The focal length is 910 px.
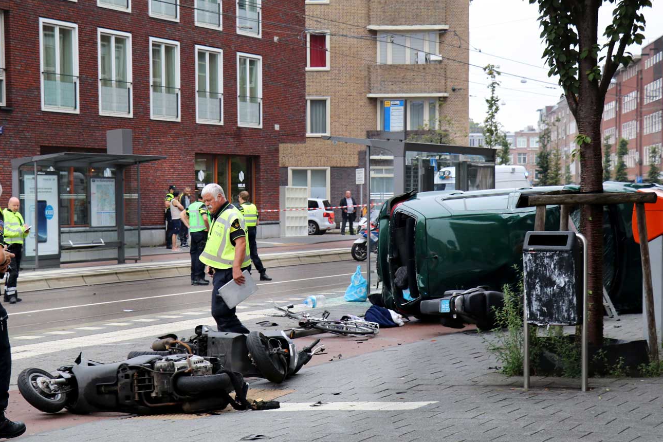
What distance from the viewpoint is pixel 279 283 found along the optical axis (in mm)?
18746

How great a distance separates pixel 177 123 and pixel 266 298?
57.2 ft

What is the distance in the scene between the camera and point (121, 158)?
74.3 ft

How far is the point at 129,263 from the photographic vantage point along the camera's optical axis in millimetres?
23135

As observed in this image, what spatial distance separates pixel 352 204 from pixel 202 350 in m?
29.9

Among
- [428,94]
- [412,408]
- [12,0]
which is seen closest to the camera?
[412,408]

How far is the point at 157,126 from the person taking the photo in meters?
31.1

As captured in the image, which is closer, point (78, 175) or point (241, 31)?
point (78, 175)

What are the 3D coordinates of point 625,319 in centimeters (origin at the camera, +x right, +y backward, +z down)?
(355, -1102, 119)

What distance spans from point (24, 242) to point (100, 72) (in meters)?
9.69

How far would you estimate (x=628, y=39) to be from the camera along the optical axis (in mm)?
7230

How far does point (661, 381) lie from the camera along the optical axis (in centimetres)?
670

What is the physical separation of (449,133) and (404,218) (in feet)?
122

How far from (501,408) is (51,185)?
17526 mm

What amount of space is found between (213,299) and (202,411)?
226 centimetres

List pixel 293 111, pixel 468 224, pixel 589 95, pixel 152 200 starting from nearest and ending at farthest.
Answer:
pixel 589 95, pixel 468 224, pixel 152 200, pixel 293 111

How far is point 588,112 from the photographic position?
7321 millimetres

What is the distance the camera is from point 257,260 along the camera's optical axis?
18.8m

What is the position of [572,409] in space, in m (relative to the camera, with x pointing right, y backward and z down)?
(1.54, -5.84, 1.21)

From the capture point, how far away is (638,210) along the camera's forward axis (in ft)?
24.1

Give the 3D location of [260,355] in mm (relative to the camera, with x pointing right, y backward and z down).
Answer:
(-598, -7671, 1137)

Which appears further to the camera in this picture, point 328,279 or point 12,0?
point 12,0

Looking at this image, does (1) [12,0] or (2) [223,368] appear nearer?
(2) [223,368]
